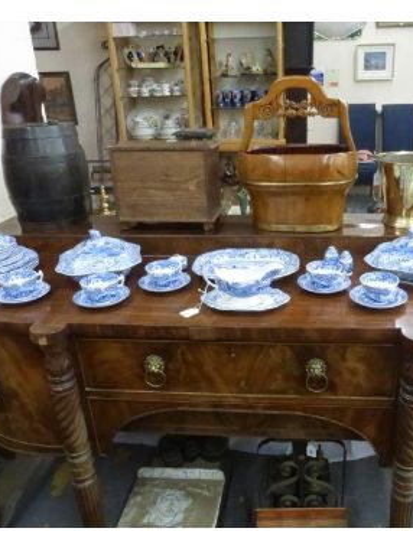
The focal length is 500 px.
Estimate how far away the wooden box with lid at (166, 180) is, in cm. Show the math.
Edges: (113, 183), (222, 183)
Physical size ≈ 25.3 cm
Size in the image = 222 − 113 = 109 px
Distance from the camera = focal length × physical size ÷ size in the image = 500 × 25.3 ÷ 109 = 116.1 cm
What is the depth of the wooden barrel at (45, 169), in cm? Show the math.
Edges: (45, 122), (45, 228)
Physical size ≈ 25.3 cm
Size in the image = 228 − 122 = 106 px
Distance from the camera = focal length × physical size ÷ size in the image = 500 × 25.3 ÷ 106 = 119.3 cm
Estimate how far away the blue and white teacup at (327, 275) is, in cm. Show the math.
Edges: (307, 273), (348, 274)
Physical size ≈ 8.3 cm
Size in the image = √((348 − 307)² + (274 − 273)²) = 41 px
Distance from the camera = focal length × physical size ÷ size in the image = 500 × 8.3 ÷ 41 = 101.2 cm
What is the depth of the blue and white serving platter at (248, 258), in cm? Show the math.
Edges: (191, 263), (300, 263)
Physical size ≈ 24.2 cm
Size in the image = 300 − 191 = 109 px
Distance from the camera = focal length × physical size ÷ size in the image = 500 × 24.2 ÷ 109 = 111.0 cm
